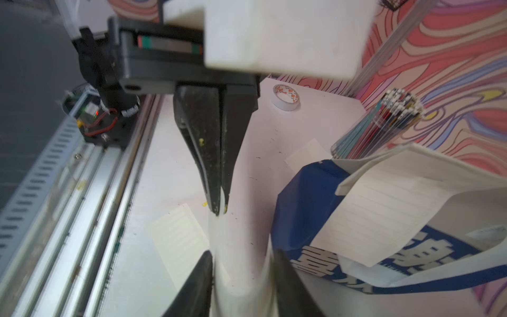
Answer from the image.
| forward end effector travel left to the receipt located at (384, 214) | 6.6 cm |
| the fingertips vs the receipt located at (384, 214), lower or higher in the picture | lower |
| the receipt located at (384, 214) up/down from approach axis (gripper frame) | 3.1 cm down |
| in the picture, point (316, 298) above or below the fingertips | below |
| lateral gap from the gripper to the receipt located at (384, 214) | 13.0 cm right |
